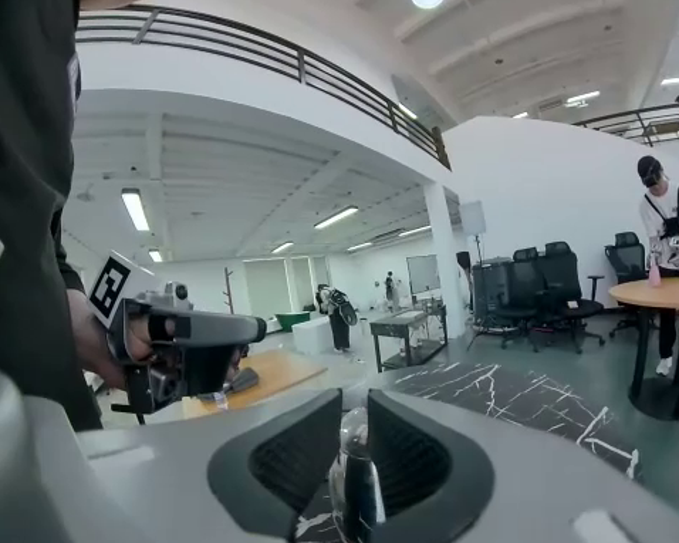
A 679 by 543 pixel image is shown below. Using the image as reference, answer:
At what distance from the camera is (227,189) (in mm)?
2817

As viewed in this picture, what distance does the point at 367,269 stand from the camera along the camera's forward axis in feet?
21.195

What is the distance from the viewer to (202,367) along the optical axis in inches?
7.89

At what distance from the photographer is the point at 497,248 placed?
9.925ft

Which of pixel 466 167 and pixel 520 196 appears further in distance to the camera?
pixel 466 167

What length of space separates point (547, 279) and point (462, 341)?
4.394ft

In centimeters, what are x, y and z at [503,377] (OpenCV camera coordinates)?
(49.0, 31.3, 49.6)

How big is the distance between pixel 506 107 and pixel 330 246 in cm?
740.4

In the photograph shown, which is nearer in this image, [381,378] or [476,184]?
[381,378]

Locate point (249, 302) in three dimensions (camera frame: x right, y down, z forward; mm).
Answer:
(-2763, 909, 6305)

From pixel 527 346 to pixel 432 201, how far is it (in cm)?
237.6

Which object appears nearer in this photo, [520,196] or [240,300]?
[520,196]

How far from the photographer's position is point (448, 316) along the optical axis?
287.1 centimetres

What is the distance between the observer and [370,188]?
3.612 meters

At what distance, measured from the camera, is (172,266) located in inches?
206.96

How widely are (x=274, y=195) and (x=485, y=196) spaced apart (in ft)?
11.525

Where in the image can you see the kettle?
(357, 495)

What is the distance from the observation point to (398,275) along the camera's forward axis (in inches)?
238.52
